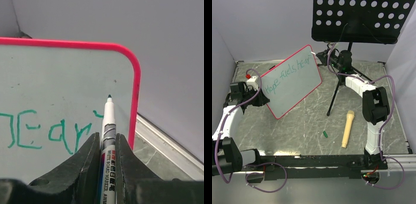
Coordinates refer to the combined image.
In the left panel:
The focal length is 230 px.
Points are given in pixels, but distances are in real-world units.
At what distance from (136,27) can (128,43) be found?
0.132ft

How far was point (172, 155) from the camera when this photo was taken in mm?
445

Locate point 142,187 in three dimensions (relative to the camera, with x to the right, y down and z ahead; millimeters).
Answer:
(6, 12, 33)

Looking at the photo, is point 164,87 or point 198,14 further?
point 164,87

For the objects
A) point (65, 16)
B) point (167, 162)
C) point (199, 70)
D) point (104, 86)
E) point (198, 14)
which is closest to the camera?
point (104, 86)

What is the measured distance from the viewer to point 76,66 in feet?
0.663

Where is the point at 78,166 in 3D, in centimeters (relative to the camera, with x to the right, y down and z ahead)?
(-1.0, 2.6, 9.4)

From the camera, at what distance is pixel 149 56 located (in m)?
0.416

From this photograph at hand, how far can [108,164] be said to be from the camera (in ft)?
0.395

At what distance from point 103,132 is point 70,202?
0.090 m

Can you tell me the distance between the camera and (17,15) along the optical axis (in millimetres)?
721

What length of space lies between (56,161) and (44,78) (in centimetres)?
8.1

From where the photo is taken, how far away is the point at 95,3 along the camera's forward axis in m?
0.452

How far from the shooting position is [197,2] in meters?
0.305

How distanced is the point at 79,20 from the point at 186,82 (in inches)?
10.70

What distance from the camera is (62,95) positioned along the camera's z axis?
21.0 centimetres

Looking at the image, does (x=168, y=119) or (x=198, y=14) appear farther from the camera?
(x=168, y=119)
